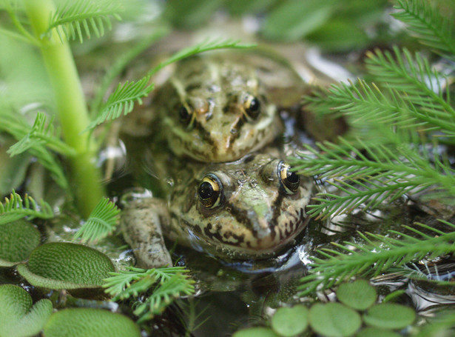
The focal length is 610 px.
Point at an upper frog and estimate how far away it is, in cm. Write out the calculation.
Position in the image: (215, 109)
Edges: (154, 95), (280, 124)
Apparent span = sqrt((280 - 154)^2 + (124 - 95)^2) = 129 px
True span: about 2.5 cm
Distance = focal length * true span / apparent span = 610 * 2.5 / 129 = 11.8 cm
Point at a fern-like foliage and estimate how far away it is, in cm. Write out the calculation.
Position in the image: (149, 288)
Edges: (105, 290), (193, 286)
Apparent span = sqrt((193 - 105)^2 + (290 - 286)^2) = 88 px
True span: about 1.3 cm
Distance = focal length * true span / apparent span = 610 * 1.3 / 88 = 9.0 cm
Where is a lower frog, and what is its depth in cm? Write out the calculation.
Position in the image: (222, 211)
Edges: (123, 230), (311, 193)
Apparent span = sqrt((311 - 123)^2 + (230 - 193)^2) = 192 px
True span: about 3.2 cm
Distance = focal length * true span / apparent span = 610 * 3.2 / 192 = 10.2 cm
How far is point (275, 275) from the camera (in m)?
0.10
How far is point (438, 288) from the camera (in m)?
0.09
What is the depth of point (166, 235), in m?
0.11
